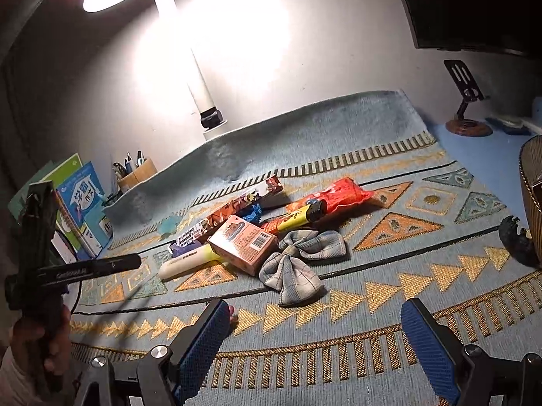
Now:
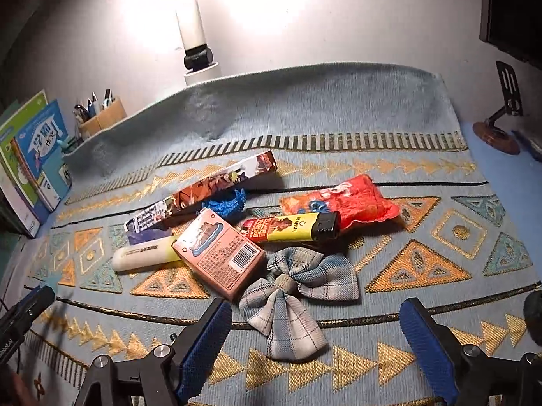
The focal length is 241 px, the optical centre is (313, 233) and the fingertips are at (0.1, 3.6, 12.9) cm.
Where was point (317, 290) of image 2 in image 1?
[314, 254]
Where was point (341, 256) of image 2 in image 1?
[332, 230]
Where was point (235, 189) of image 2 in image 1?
[253, 205]
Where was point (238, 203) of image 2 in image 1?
[256, 214]
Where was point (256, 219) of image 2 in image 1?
[269, 221]
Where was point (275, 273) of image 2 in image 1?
[283, 248]
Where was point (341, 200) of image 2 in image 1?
[328, 195]
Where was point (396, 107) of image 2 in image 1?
[369, 127]
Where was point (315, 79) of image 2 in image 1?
[302, 119]
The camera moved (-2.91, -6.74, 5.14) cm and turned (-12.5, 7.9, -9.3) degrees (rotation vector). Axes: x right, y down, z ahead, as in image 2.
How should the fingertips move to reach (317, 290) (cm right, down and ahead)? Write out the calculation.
Same point in image 1: (314, 254)
Lens distortion: small
Corrected for the turn = (314, 254) rotated by (12.5, -7.9, 9.3) degrees = (281, 198)
Parallax in y = 198 - 290 = -92 px
Pixels from centre = 198 - 233 = -35 px
Depth = (focal length * move down - pixels from centre * move ahead) / parallax = (241 * (-6.74) - (-35) * 5.14) / (-92) = (-1624.34 - (-179.9)) / (-92) = -1444.44 / (-92) = 15.7 cm
Right of the camera = (x - centre x) * depth / focal length = (317 - 313) * 15.7 / 241 = 0.3 cm
Down from the camera = (y - centre y) * depth / focal length = (290 - 233) * 15.7 / 241 = 3.7 cm
From the fingertips = (right, down, depth) - fingertips = (0.3, 3.7, 15.7) - (0.1, 3.6, 12.9) = (0.2, 0.1, 2.8) cm
Is that point where the fingertips would close? no
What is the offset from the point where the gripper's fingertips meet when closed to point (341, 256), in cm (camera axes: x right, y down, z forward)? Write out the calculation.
Same point in image 1: (332, 230)
Lens distortion: small
Corrected for the turn = (332, 230) rotated by (12.5, -7.9, 9.3) degrees = (303, 177)
Parallax in y = 177 - 256 = -79 px
Pixels from centre = 177 - 233 = -56 px
Depth = (focal length * move down - pixels from centre * move ahead) / parallax = (241 * (-6.74) - (-56) * 5.14) / (-79) = (-1624.34 - (-287.84)) / (-79) = -1336.5 / (-79) = 16.9 cm
Right of the camera = (x - centre x) * depth / focal length = (341 - 313) * 16.9 / 241 = 2.0 cm
Down from the camera = (y - centre y) * depth / focal length = (256 - 233) * 16.9 / 241 = 1.6 cm
From the fingertips = (right, down, depth) - fingertips = (2.0, 1.6, 16.9) - (0.1, 3.6, 12.9) = (1.9, -2.0, 4.0) cm
Is that point where the fingertips would close? no
